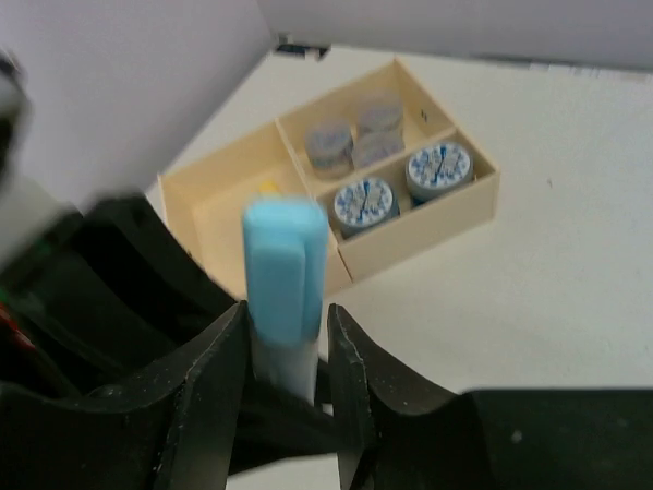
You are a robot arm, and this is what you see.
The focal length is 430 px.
Distance from the claw tips to the blue pen seen at [285, 231] is estimated at 0.045m.
